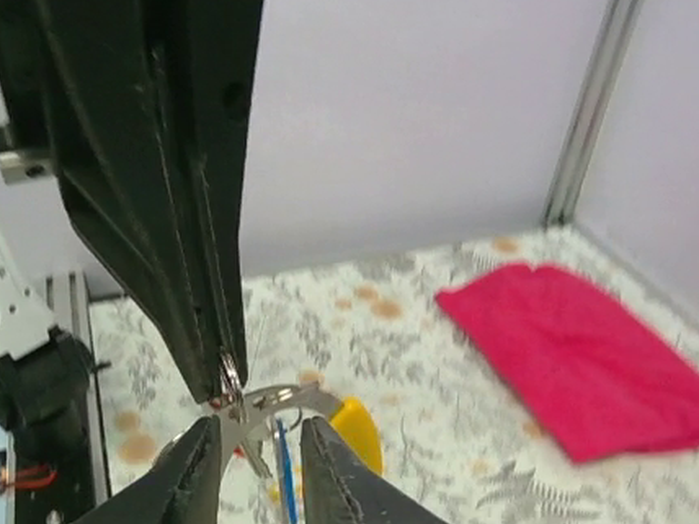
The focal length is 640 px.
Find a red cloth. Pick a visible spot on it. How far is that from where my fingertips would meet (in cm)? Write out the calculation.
Where the fingertips would meet: at (262, 428), depth ≈ 14.9 cm
Red cloth: at (603, 382), depth ≈ 67.1 cm
Ahead = object depth - fingertip depth = 67.1 - 14.9 = 52.2 cm
Right of the fingertips ≈ 35.8 cm
Down from the fingertips ≈ 1.8 cm
Straight-line distance = √(ahead² + right² + down²) = √(52.2² + 35.8² + 1.8²) = 63.3 cm
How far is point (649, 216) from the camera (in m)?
0.843
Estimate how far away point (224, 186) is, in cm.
16.6
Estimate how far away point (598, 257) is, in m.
0.888
